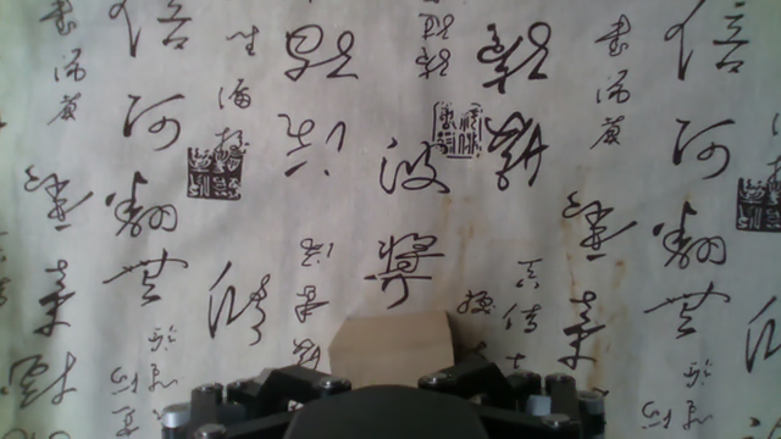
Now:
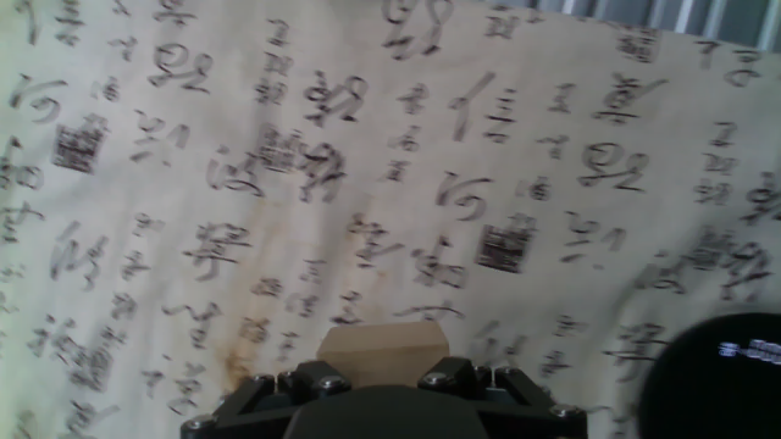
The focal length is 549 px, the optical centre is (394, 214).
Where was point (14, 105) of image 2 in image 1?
[127, 134]
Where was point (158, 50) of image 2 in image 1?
[287, 36]
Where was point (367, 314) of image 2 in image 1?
[609, 316]
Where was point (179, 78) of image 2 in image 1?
[321, 66]
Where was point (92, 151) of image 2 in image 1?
[236, 173]
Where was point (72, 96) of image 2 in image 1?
[195, 111]
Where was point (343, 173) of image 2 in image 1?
[545, 146]
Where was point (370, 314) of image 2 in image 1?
[613, 316]
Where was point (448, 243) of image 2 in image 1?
[695, 210]
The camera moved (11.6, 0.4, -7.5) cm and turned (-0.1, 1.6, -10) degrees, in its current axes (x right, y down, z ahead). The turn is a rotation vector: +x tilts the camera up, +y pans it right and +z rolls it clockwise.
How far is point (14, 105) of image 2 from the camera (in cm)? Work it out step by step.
Match in image 1: (127, 134)
Lens distortion: small
Without the rotation = (127, 134) rotated by (0.1, -1.6, 10) degrees = (126, 85)
Shift in x = 126 - 14 = 112 px
Pixels from centre = 126 - 394 = -268 px
Depth = (focal length * move right - pixels from centre * move ahead) / shift = (549 * 11.6 - (-268) * (-7.5)) / 112 = (6368.4 - 2010) / 112 = 4358.4 / 112 = 38.9 cm
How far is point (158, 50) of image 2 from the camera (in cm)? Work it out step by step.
Match in image 1: (287, 36)
Lens distortion: small
Without the rotation = (287, 36) rotated by (0.1, -1.6, 10) degrees = (304, 17)
Shift in x = 304 - 158 = 146 px
Pixels from centre = 304 - 394 = -90 px
Depth = (focal length * move right - pixels from centre * move ahead) / shift = (549 * 11.6 - (-90) * (-7.5)) / 146 = (6368.4 - 675) / 146 = 5693.4 / 146 = 39.0 cm
